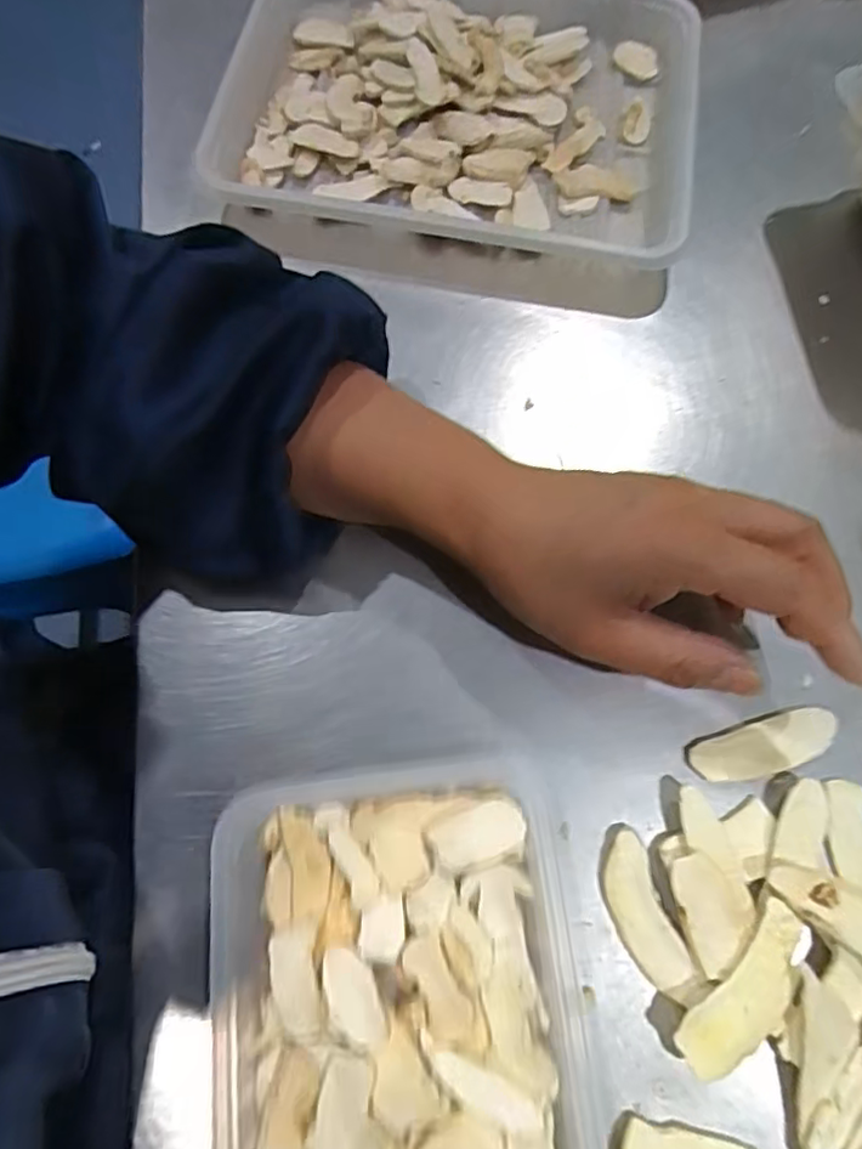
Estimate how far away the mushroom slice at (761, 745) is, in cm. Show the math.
Edge pixels: (692, 771), (838, 721)
Physical size ≈ 6.5 cm
Size in pixels = sqrt((838 - 692)^2 + (771 - 721)^2) = 154 px
Focal length ≈ 690 px
Distance from the camera = focal length * physical size / size in pixels = 690 * 6.5 / 154 = 29.1 cm
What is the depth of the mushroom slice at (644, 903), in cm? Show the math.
Edge pixels: (609, 830), (682, 1002)
Physical size ≈ 7.3 cm
Size in pixels = sqrt((682 - 609)^2 + (1002 - 830)^2) = 187 px
Distance from the camera = focal length * physical size / size in pixels = 690 * 7.3 / 187 = 26.9 cm
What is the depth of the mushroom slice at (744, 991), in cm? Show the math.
Edge pixels: (800, 921), (694, 1073)
Physical size ≈ 6.8 cm
Size in pixels = sqrt((800 - 694)^2 + (1073 - 921)^2) = 185 px
Distance from the camera = focal length * physical size / size in pixels = 690 * 6.8 / 185 = 25.4 cm
